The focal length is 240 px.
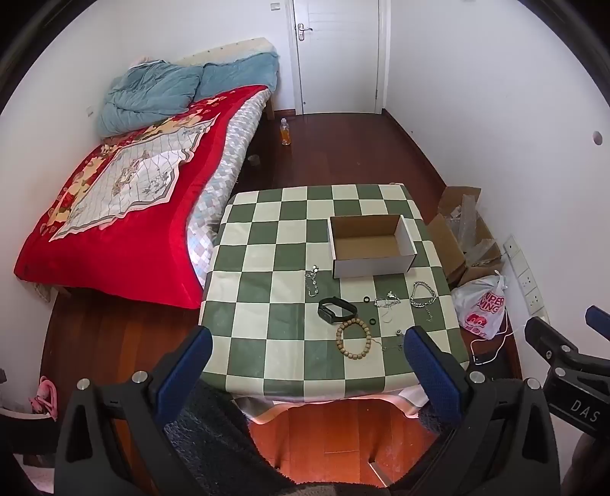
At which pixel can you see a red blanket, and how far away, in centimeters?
(137, 251), 58.9 centimeters

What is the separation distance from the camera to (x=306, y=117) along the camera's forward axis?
2.149 meters

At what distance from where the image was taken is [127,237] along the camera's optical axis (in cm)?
58.1

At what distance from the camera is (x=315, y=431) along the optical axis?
0.663m

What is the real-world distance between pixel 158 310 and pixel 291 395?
0.900 m

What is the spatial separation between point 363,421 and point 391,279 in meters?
0.558

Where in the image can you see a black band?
(336, 310)

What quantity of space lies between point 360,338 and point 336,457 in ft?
1.849

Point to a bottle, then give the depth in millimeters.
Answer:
(285, 132), 1692 millimeters

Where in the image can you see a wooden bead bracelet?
[353, 338]

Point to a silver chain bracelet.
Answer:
[422,295]

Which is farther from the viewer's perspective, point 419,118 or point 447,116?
point 419,118

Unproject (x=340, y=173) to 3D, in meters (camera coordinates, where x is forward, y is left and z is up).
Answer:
(1.499, -0.227, 0.576)

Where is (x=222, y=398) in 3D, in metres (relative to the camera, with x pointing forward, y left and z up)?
(0.369, 0.160, -0.266)

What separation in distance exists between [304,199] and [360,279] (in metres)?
0.305

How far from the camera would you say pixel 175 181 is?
2.272 feet

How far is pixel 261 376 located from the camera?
40.2cm

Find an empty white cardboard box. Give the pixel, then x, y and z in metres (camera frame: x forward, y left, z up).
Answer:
(372,263), at (0.480, -0.138, -0.011)

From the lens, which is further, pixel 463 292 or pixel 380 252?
pixel 463 292

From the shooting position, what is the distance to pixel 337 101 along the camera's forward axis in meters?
2.082

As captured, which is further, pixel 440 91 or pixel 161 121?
pixel 161 121

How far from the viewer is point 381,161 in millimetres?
1583

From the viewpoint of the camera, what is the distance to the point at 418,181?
143.1 cm
